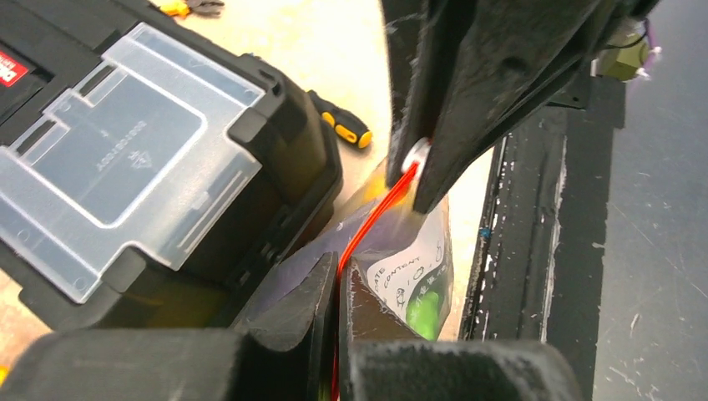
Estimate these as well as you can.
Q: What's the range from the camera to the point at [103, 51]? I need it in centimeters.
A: 22.0
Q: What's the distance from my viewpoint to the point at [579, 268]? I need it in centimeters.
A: 35.5
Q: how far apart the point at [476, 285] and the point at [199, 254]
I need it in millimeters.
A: 269
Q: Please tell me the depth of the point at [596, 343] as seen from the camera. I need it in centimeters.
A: 33.1
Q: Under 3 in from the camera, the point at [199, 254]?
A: no
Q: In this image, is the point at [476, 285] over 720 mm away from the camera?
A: no
